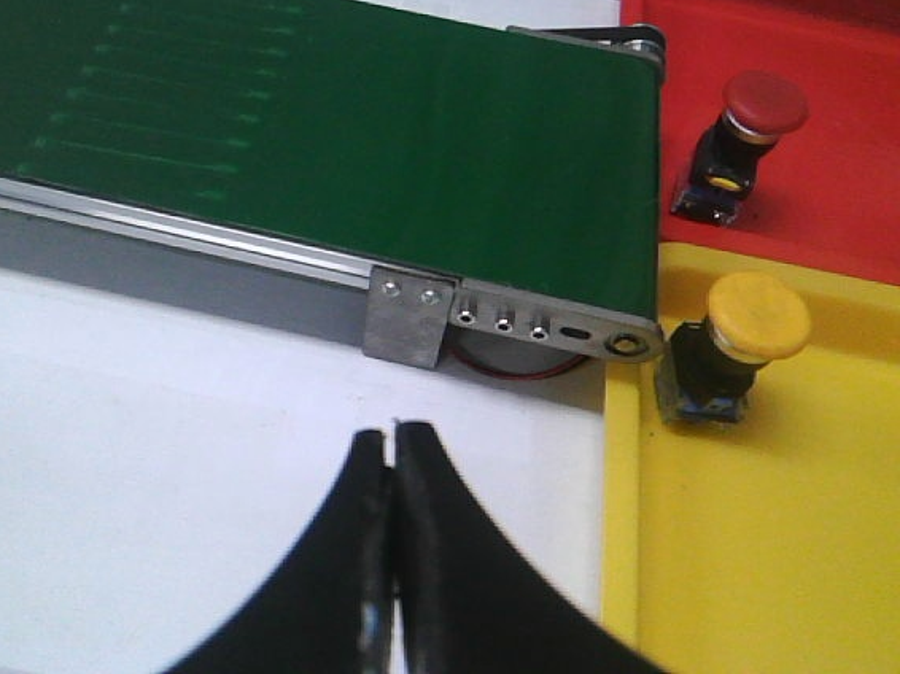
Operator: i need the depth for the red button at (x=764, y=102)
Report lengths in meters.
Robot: about 0.361 m
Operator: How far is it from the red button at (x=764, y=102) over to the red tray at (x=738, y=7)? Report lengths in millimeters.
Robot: about 194 mm
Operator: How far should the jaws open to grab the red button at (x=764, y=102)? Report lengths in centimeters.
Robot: about 3.7 cm
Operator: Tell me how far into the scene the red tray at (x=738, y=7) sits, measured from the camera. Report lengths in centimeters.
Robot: about 51.9 cm
